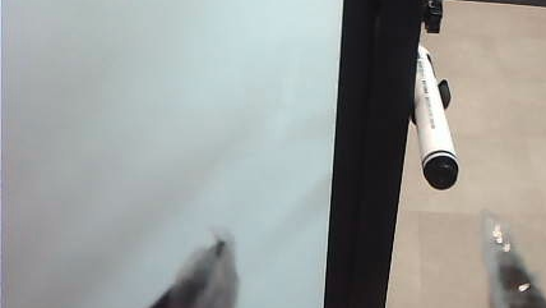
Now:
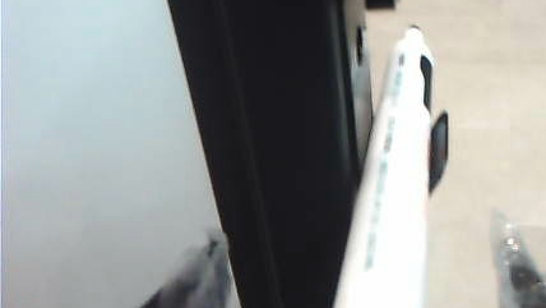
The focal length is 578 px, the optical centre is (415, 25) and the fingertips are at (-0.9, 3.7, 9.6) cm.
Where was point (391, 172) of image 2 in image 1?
[431, 100]
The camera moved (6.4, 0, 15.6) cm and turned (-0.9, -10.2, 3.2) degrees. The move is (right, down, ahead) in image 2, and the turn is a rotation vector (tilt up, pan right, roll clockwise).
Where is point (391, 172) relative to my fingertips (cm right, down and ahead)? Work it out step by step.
Same point in image 1: (431, 100)
Lens distortion: small
Corrected for the turn = (431, 100) rotated by (0.9, 10.2, -3.2) degrees = (539, 88)
Parallax in x = 539 - 391 = 148 px
Pixels from centre = 539 - 415 = 124 px
Depth = (focal length · move right - pixels from centre · move ahead) / parallax = (578 · 6.4 - 124 · 15.6) / 148 = (3699.2 - 1934.4) / 148 = 1764.8 / 148 = 11.9 cm
Right of the camera = (x - centre x) · depth / focal length = (391 - 415) · 11.9 / 578 = -0.5 cm
Down from the camera = (y - centre y) · depth / focal length = (172 - 25) · 11.9 / 578 = 3.0 cm
Offset = (right, down, depth) - fingertips = (-0.5, 3.0, 11.9) - (-0.9, 3.7, 9.6) = (0.4, -0.7, 2.3) cm
If I closed now, would that point be between the fingertips? no
